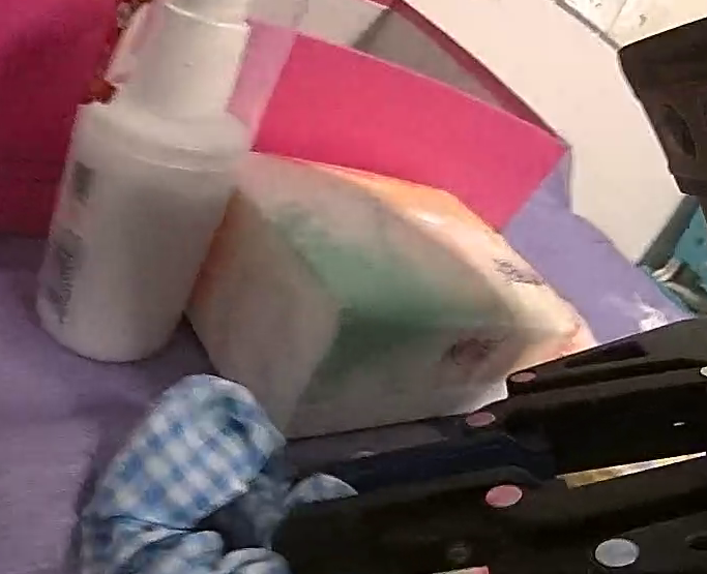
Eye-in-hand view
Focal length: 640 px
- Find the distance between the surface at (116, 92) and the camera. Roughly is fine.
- The surface at (116, 92) sits about 0.14 m away.
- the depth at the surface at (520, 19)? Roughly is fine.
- It's roughly 0.55 m from the lens.
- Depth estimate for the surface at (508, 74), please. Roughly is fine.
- It's roughly 0.59 m from the lens.
